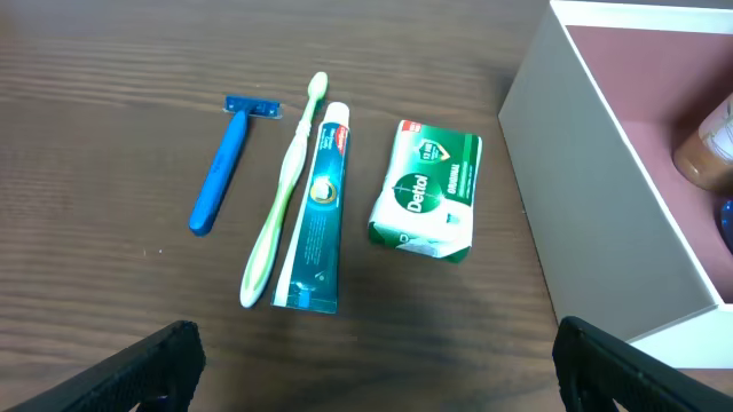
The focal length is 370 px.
The side of the gripper that the blue razor near column 245, row 107 is on is the left.
The separation between the fingertips and the toothbrush near column 258, row 269 measures 122 millimeters.
The fingertips would draw level with the blue razor near column 245, row 107 after a forward move of 207 millimeters.
Measured along the approach axis, the fingertips are short of the green Dettol soap packet near column 420, row 221 by 108 millimeters.
Measured along the approach axis, the fingertips are short of the teal toothpaste tube near column 306, row 291 by 86 millimeters.
Measured in the wrist cam image, the blue razor near column 245, row 107's vertical distance from the end effector's aim line is 18 millimeters up.
With the gripper as reference, the green Dettol soap packet near column 420, row 221 sits to the right.
